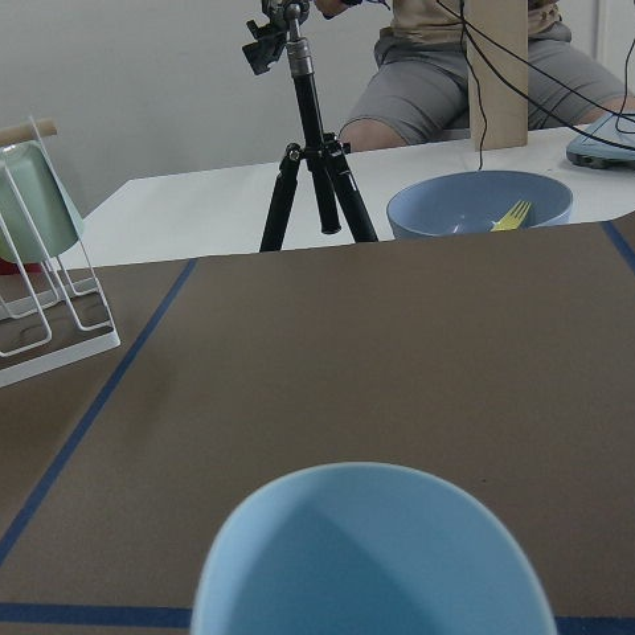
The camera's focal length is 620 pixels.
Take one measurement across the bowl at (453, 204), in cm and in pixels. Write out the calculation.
Actual span: about 19.7 cm
Edge pixels: (386, 210), (572, 193)
Span in the image = sqrt((572 - 386)^2 + (210 - 193)^2) = 187 px
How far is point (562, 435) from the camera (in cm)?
34.4
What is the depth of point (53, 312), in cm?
56.6
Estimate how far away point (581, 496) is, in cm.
30.7
